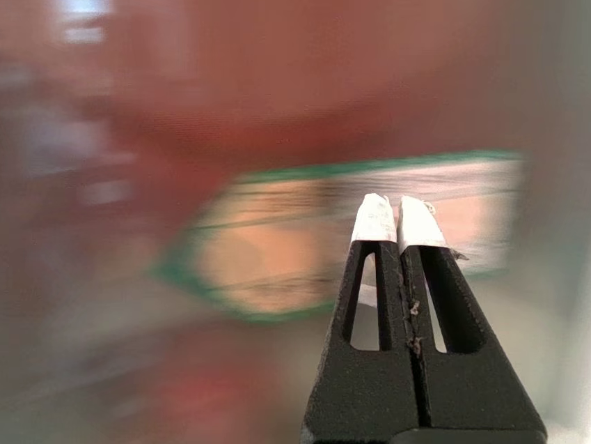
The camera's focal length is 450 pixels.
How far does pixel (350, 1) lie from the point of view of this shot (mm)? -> 294 mm.
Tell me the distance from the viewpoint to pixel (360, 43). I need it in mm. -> 292 mm.
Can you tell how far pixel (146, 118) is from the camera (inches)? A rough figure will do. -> 11 in.
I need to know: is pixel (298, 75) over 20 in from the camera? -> Nope.
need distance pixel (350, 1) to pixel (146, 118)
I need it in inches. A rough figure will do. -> 6 in.
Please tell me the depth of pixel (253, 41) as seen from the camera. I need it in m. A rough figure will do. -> 0.28 m.
